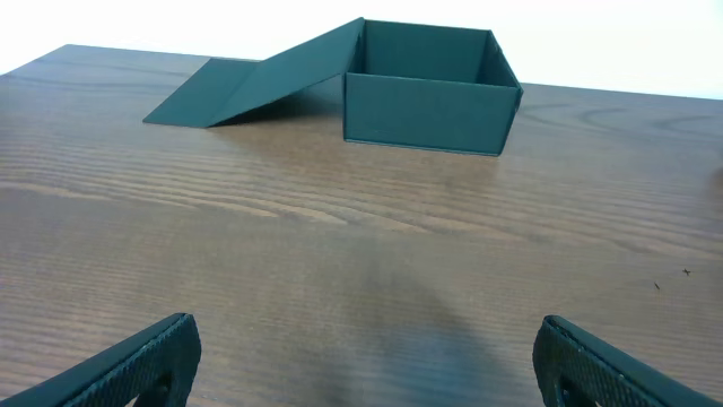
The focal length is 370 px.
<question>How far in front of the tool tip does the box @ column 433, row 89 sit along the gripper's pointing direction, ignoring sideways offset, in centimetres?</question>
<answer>31.7 centimetres</answer>
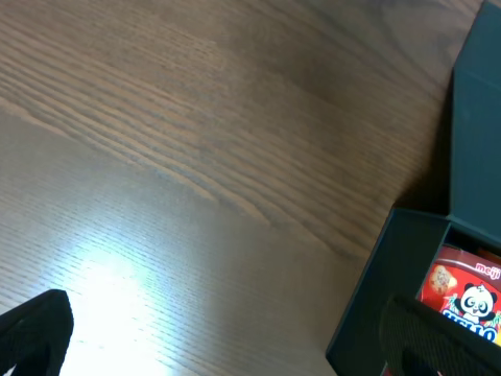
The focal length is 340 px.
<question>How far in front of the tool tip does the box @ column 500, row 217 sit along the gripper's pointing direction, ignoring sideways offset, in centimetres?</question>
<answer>18.9 centimetres</answer>
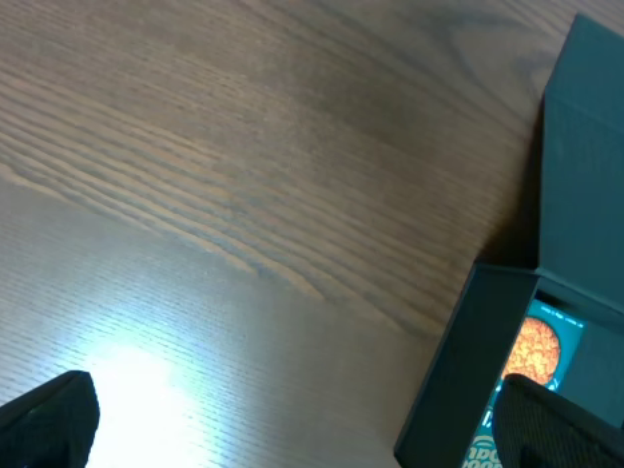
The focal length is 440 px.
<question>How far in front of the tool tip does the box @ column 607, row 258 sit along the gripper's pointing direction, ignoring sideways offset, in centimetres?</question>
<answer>21.2 centimetres</answer>
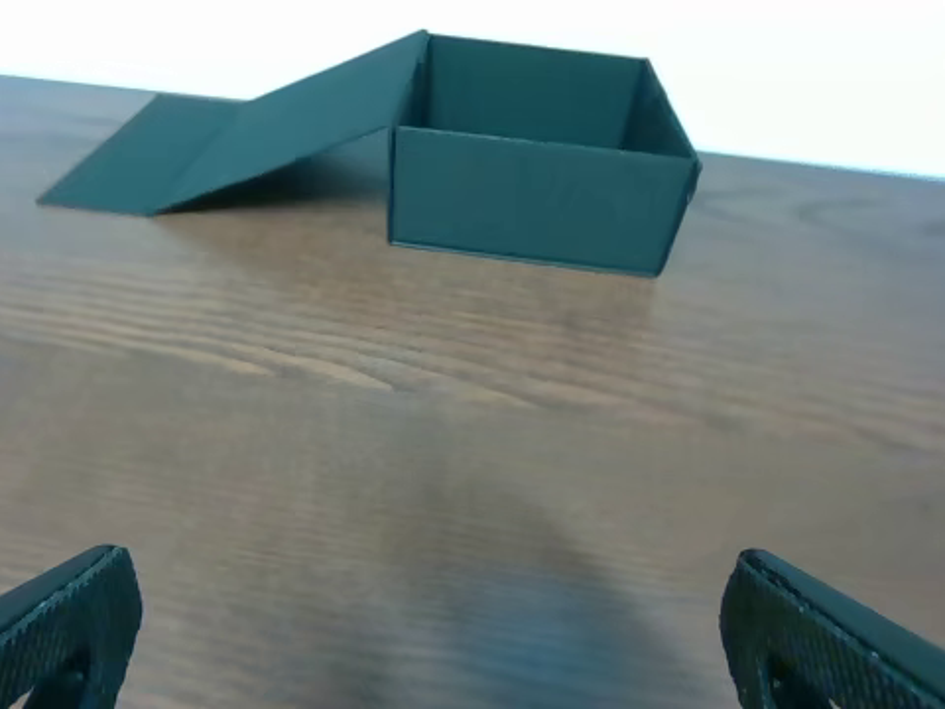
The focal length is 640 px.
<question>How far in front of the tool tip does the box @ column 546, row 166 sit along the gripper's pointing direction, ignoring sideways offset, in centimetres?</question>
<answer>31.8 centimetres</answer>
